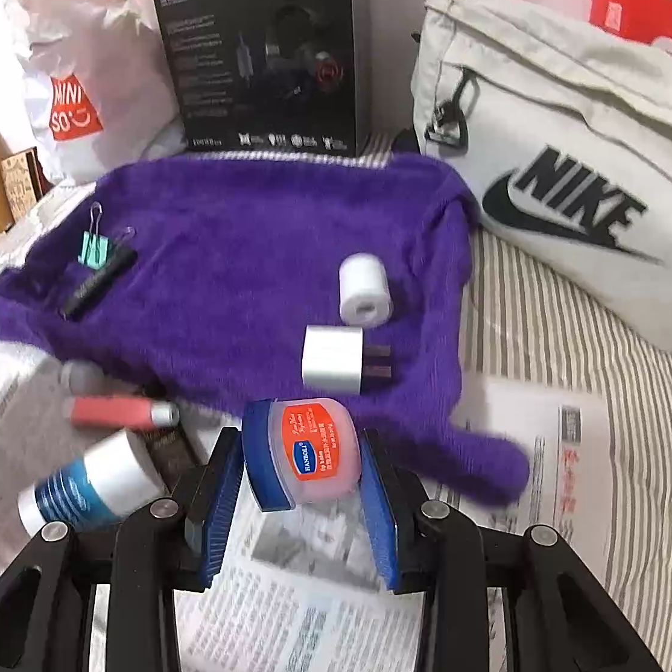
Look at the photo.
In a top-to-bottom list of what's in the photo, would the white paper roll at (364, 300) be placed ahead of the bottle at (300, 446)?
yes
To focus on the white paper roll instead of the bottle at (300, 446), should a photographer set the lens farther or nearer?
farther
